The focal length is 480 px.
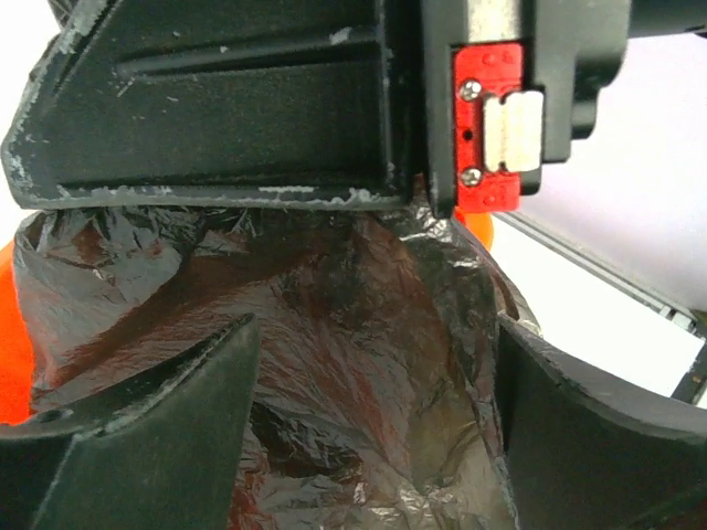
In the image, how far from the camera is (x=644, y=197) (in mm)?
622

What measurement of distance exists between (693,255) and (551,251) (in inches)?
7.49

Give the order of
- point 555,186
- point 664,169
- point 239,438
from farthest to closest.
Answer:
point 555,186 > point 664,169 > point 239,438

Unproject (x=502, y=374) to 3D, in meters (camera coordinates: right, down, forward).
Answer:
(0.037, 0.028, 0.118)

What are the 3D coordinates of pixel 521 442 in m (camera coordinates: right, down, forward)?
(0.037, 0.039, 0.102)

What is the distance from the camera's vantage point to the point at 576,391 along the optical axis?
8.3cm

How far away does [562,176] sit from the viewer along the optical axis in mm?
691

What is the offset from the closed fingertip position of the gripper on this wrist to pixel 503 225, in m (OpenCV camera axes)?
(0.243, -0.083, 0.628)

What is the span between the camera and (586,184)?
2.208 feet

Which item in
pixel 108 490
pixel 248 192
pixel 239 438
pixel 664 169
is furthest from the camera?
pixel 664 169

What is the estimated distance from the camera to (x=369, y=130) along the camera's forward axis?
0.252ft

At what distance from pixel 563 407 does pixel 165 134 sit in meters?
0.08

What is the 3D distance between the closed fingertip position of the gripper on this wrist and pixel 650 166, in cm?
59.5

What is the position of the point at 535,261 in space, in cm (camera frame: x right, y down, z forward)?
(28.5, -0.6, 72.9)

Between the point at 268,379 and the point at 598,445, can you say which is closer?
the point at 598,445

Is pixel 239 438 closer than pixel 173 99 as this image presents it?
No

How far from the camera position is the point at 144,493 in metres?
0.07

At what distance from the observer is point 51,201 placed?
0.303ft

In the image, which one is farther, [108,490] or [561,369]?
[561,369]

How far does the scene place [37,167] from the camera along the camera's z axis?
0.09 m

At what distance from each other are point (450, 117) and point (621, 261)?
2.537 feet

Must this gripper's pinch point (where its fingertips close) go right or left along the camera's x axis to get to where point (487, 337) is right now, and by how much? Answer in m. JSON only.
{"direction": "right", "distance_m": 0.029}

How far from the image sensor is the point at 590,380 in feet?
0.29

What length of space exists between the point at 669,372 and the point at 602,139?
0.32 meters

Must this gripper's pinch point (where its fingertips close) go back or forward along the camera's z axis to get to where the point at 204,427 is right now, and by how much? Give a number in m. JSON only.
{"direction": "back", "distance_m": 0.055}
